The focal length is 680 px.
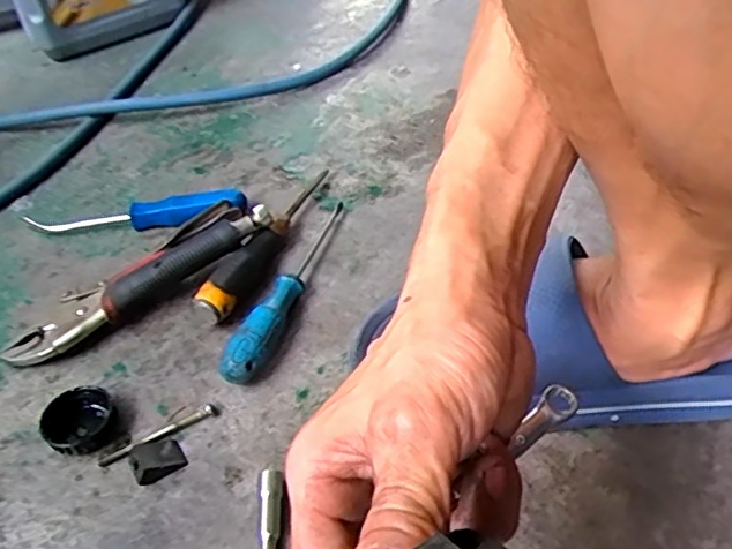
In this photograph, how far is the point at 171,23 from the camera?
2.910ft

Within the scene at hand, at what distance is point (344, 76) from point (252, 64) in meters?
0.120

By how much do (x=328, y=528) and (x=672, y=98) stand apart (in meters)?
0.172

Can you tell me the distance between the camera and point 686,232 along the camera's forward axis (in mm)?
310

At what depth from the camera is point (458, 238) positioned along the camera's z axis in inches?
10.26

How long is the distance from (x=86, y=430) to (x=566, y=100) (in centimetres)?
35.7

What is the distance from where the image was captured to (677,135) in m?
0.203

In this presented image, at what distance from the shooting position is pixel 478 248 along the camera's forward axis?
260 millimetres

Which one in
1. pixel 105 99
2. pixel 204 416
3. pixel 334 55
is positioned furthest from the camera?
pixel 334 55

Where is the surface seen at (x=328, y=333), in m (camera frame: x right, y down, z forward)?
(-0.027, 0.043, 0.490)

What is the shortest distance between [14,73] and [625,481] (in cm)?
81.5

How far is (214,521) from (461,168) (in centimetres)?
25.4

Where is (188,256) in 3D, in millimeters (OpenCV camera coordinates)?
(-135, -14, 513)

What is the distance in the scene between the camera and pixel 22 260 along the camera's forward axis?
1.873 ft

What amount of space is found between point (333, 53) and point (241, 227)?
0.380 m

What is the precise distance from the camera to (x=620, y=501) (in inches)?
15.09

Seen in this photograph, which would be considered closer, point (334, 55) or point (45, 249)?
point (45, 249)

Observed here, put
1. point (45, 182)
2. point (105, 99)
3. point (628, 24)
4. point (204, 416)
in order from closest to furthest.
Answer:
1. point (628, 24)
2. point (204, 416)
3. point (45, 182)
4. point (105, 99)

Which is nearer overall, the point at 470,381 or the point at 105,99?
the point at 470,381

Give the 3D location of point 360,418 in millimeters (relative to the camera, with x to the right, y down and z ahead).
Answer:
(-2, 48, 225)

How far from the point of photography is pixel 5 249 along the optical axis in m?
0.584

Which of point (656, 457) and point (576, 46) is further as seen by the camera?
point (656, 457)

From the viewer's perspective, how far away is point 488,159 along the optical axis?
0.282 metres
